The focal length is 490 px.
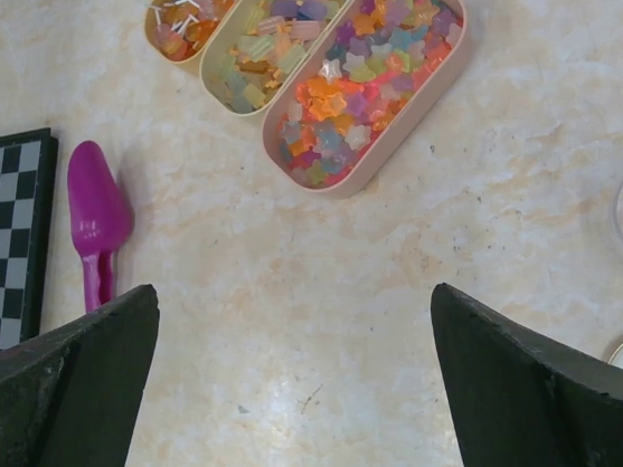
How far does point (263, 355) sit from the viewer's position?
1.422 feet

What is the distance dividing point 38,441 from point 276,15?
434 millimetres

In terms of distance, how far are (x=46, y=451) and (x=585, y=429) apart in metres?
0.087

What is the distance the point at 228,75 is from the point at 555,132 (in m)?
0.290

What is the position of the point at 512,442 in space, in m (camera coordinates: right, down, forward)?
(0.039, 0.040, 0.093)

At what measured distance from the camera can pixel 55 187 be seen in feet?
1.917

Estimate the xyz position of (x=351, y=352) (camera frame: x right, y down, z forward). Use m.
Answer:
(0.033, 0.097, 0.398)

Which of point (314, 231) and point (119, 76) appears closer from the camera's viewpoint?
point (314, 231)

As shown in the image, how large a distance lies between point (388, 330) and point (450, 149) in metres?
0.152

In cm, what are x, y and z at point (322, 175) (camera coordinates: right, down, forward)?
(1.0, -4.8, 40.8)

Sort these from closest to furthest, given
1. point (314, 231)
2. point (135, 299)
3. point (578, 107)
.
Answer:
point (135, 299), point (578, 107), point (314, 231)

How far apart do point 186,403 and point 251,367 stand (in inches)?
3.22

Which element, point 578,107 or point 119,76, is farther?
point 119,76

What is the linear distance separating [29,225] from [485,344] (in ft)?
1.941

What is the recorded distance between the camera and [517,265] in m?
0.353

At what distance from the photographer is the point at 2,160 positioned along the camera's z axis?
60.6 centimetres

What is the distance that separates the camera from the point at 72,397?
0.092 m

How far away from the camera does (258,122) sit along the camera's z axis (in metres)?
0.434

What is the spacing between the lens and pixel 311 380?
411 mm

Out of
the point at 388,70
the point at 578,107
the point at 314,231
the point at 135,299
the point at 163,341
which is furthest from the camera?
the point at 163,341

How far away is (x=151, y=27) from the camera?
1.627 feet

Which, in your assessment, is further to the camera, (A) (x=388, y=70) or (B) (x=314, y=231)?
(B) (x=314, y=231)

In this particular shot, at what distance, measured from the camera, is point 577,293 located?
13.15 inches
